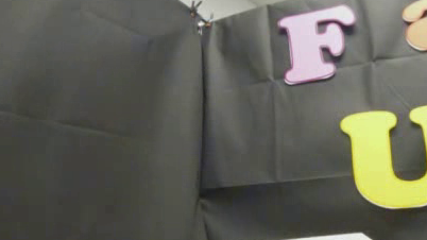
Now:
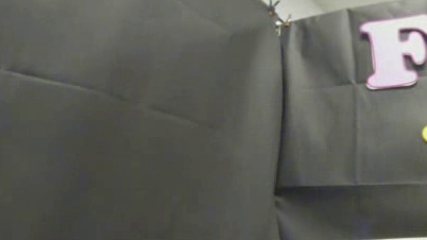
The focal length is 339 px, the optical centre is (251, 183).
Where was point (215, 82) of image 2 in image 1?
[128, 90]
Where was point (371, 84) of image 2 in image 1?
[289, 79]
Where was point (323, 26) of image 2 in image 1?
[243, 23]
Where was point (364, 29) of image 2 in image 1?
[282, 24]
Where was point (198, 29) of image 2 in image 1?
[109, 38]
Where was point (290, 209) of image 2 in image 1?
[216, 211]
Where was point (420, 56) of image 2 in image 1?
[337, 48]
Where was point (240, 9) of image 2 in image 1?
[159, 13]
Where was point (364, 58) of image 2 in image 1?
[282, 54]
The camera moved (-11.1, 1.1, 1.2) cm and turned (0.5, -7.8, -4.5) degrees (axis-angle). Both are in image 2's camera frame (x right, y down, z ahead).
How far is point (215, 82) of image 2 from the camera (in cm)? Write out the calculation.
Same point in image 1: (128, 90)
Lens distortion: too large to triangulate
Depth ≈ 102.0 cm
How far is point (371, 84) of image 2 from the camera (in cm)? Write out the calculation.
Same point in image 1: (289, 79)
Lens distortion: too large to triangulate
Depth ≈ 112.8 cm
